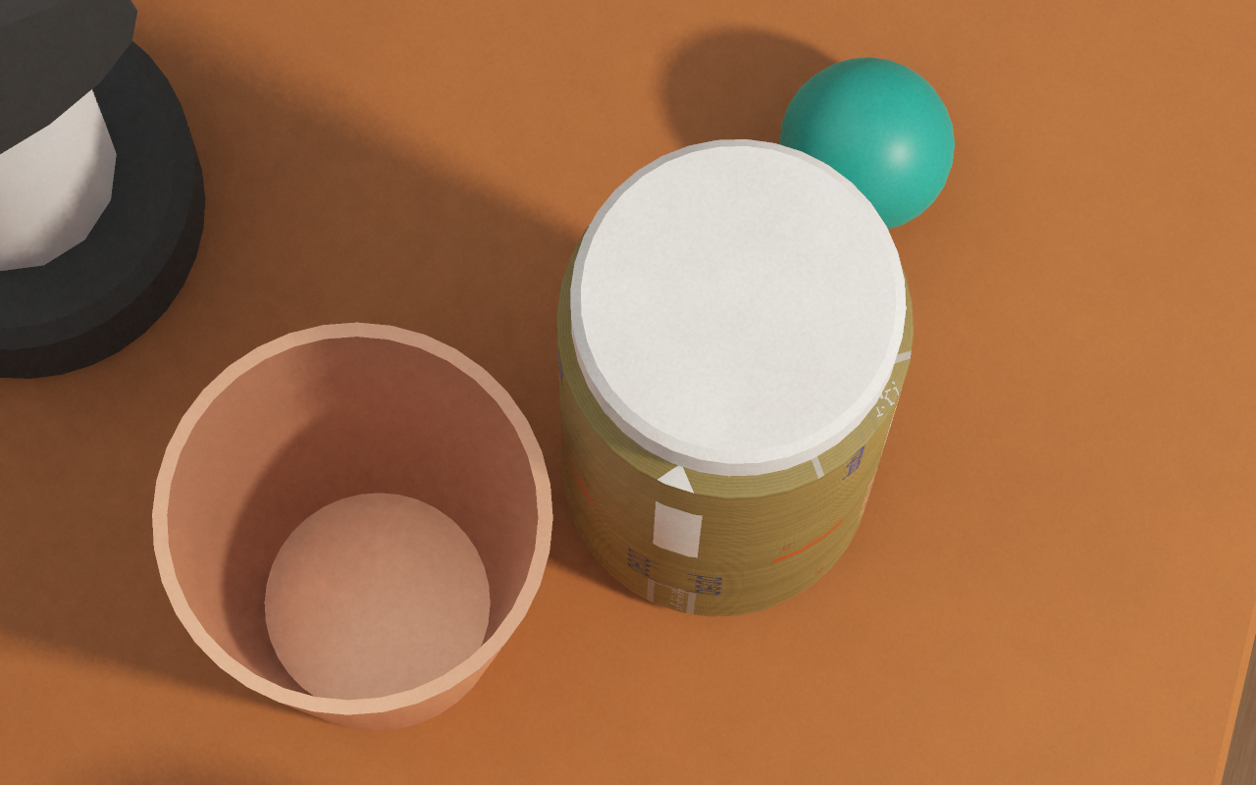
What's the range from the camera to pixel 320,5? Tell me briefly.
Looks like 959 mm.
Please identify which of the jar at 728,374 and the ball at 875,132 is nearest the camera. Tell me briefly.
Going with the jar.
depth from camera for pixel 173,460
Tell me briefly.
Approximately 832 mm.
Is the cup at 353,523 at less than 2200 mm from the camera?
Yes.
Is pixel 515,423 nearer than 400 mm to the camera or not?
No.
Is the gap between the camera and pixel 706,531 smaller than 500 mm?
No.
